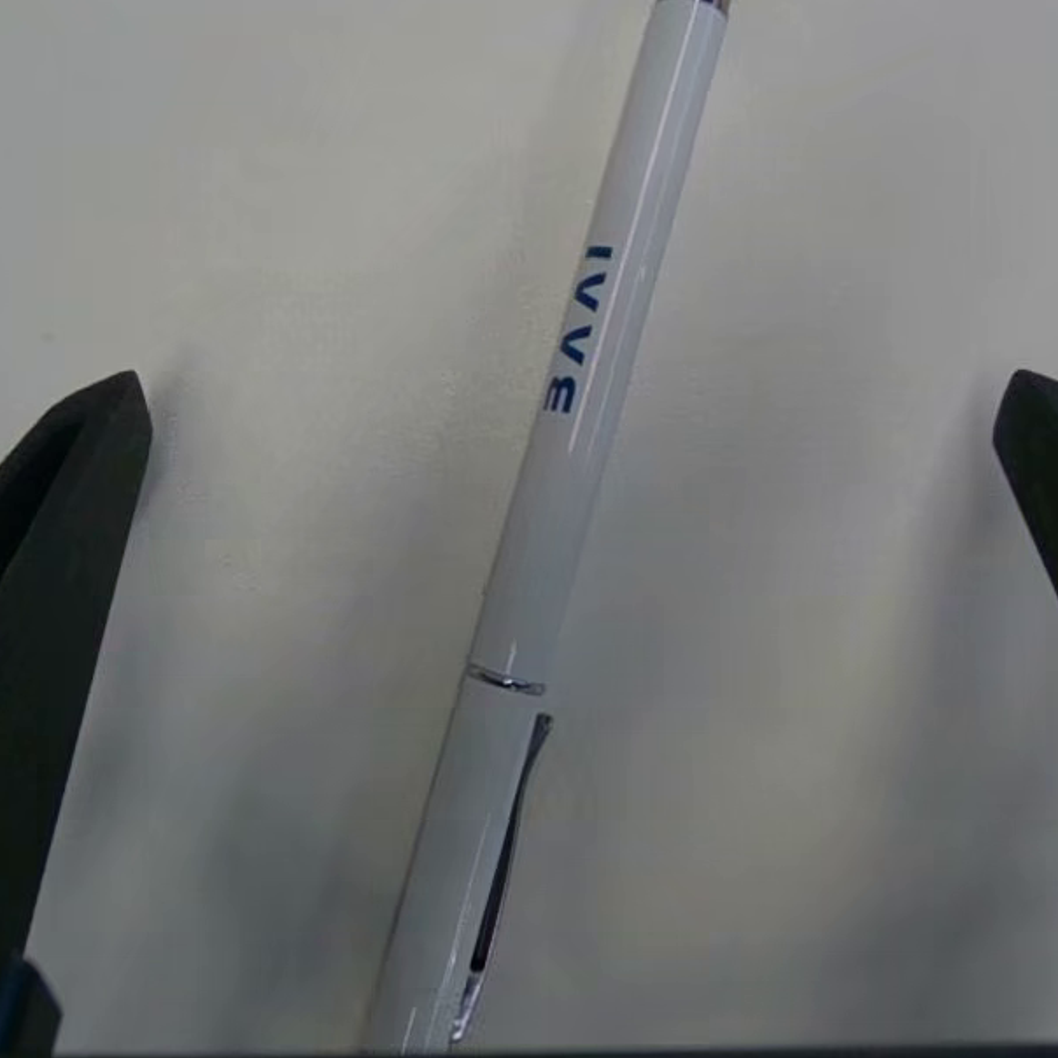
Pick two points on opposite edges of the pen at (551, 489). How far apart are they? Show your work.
True size: about 1.0 cm
Opposite edges: (517, 480), (598, 502)
Size in pixels = sqrt((598 - 517)^2 + (502 - 480)^2) = 84 px
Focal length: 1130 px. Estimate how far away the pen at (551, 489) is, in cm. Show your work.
Distance from the camera = focal length * true size / size in pixels = 1130 * 1.0 / 84 = 13.5 cm
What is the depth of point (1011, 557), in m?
0.14
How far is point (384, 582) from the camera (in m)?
0.14
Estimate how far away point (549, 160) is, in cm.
14.0
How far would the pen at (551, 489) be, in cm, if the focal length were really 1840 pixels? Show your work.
Distance from the camera = focal length * true size / size in pixels = 1840 * 1.0 / 84 = 21.9 cm
